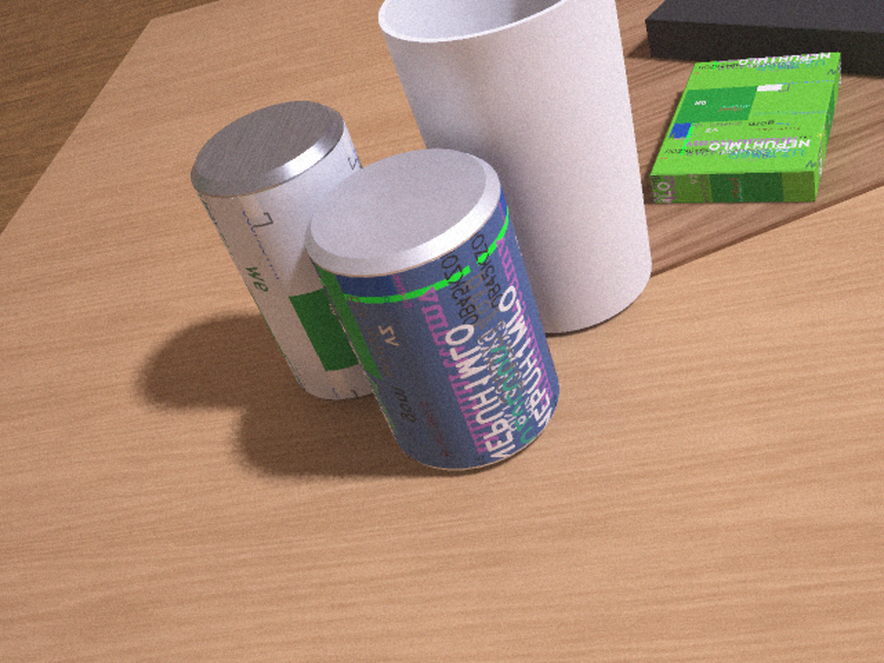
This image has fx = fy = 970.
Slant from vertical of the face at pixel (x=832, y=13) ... 90 degrees
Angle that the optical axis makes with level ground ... 38 degrees
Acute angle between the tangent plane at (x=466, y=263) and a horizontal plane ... 90 degrees
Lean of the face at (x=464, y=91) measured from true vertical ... 1 degree
